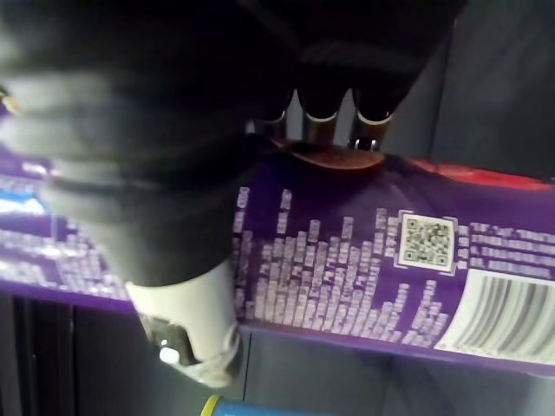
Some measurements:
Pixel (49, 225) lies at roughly 8 centimeters from the camera.
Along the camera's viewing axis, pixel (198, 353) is 7 centimeters out.
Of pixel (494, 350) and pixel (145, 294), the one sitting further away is pixel (494, 350).
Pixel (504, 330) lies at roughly 8 centimeters from the camera.
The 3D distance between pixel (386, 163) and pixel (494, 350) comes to 7 centimeters.
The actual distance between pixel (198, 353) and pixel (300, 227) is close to 4 centimeters.
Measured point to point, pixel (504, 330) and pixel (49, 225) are 14 centimeters apart.
